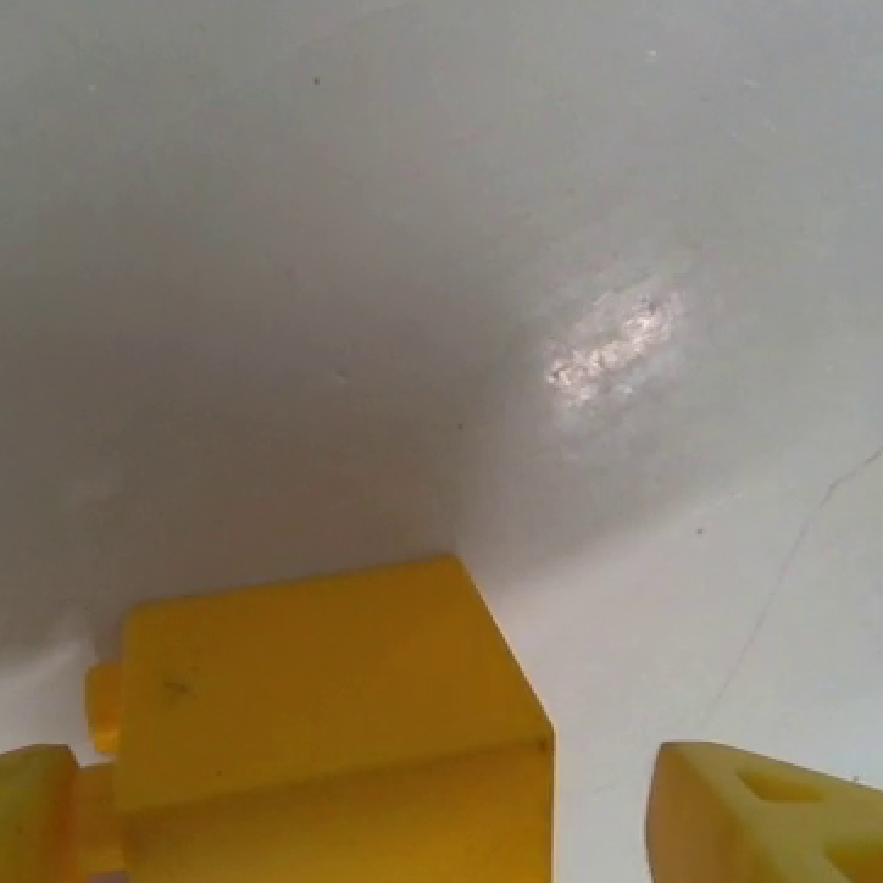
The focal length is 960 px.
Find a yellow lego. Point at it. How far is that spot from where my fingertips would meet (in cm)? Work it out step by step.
Where the fingertips would meet: pixel (366, 794), depth ≈ 9.4 cm
Yellow lego: pixel (335, 742), depth ≈ 8.2 cm
Ahead = object depth − fingertip depth = 8.2 − 9.4 = -1.2 cm
Right of the fingertips ≈ -0.3 cm
Down from the fingertips ≈ -0.9 cm
Straight-line distance = √(ahead² + right² + down²) = √((-1.2)² + (-0.3)² + (-0.9)²) = 1.5 cm
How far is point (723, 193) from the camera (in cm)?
10.0
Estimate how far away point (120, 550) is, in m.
0.10
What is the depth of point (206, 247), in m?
0.09
